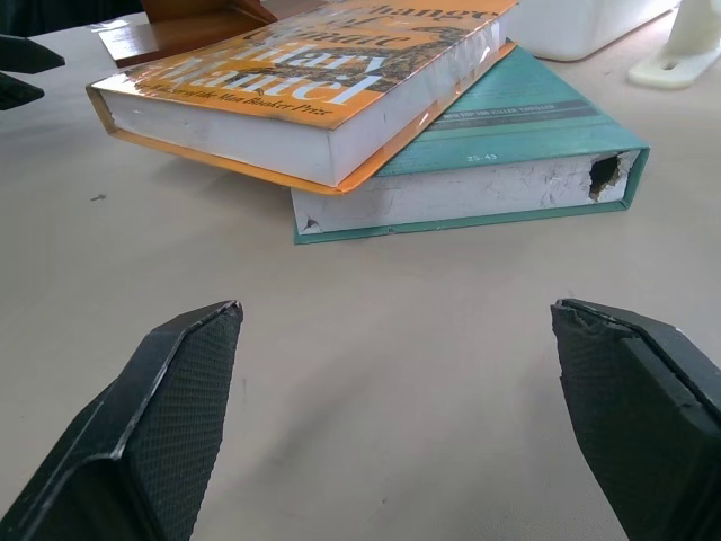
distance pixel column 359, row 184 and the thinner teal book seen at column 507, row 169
2.5 inches.

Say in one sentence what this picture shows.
A wrist camera view shows an open black gripper over a pale table, with an orange book leaning on a teal one farther back.

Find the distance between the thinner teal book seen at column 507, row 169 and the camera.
7.2 inches.

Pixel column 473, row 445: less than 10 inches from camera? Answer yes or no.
Yes.

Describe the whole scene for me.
An orange book rests partly on top of a teal book on a pale, smooth tabletop, and the teal one has a dark, torn hole in its white side. Two black gripper fingers reach in from the lower left and lower right. A brown object and some white objects are partly visible along the top edge.

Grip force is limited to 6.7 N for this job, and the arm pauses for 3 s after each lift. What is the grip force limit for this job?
6.7 N

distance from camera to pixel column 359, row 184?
6.7 inches.

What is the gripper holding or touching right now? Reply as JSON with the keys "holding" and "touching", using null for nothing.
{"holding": null, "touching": null}

